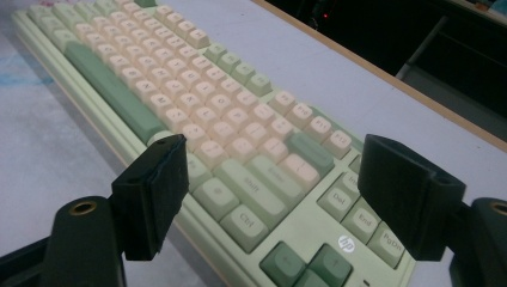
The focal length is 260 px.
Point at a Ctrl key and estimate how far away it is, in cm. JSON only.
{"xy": [242, 224], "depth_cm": 14.0}
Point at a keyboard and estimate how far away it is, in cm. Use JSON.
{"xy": [282, 226], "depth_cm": 15.1}
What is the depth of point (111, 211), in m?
0.065
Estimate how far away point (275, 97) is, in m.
0.218
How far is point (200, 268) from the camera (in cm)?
14.5
